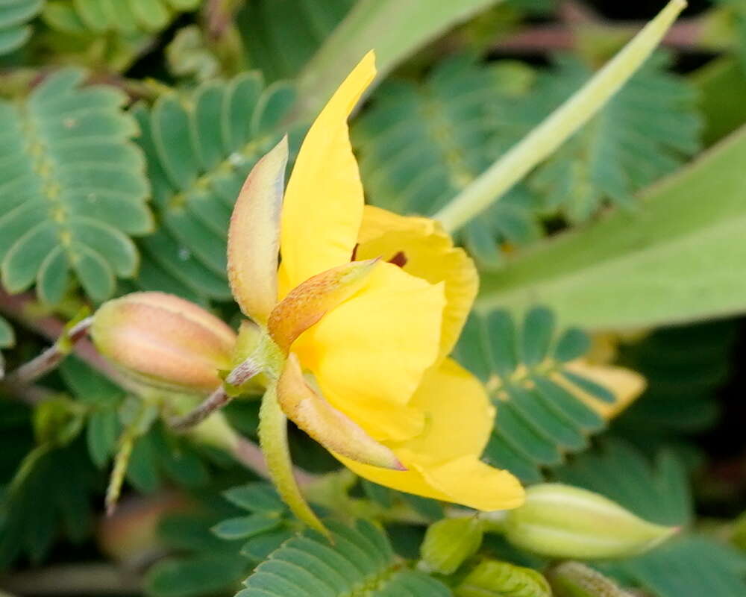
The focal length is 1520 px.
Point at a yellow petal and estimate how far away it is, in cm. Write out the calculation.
Position in the image: (324, 189)
Edges: (284, 294), (369, 52)
Size in pixels = sqrt((369 - 284)^2 + (294 - 52)^2) = 256 px
Actual size ≈ 1.5 cm
Distance from the camera = focal length * actual size / size in pixels = 1520 * 1.5 / 256 = 8.9 cm
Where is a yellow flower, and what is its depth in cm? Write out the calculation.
Position in the image: (366, 321)
Edges: (280, 145), (452, 500)
Size in pixels = sqrt((452 - 280)^2 + (500 - 145)^2) = 394 px
Actual size ≈ 2.3 cm
Distance from the camera = focal length * actual size / size in pixels = 1520 * 2.3 / 394 = 8.9 cm
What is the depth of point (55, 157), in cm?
11.0
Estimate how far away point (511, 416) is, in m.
0.11
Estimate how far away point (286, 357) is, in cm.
9.2
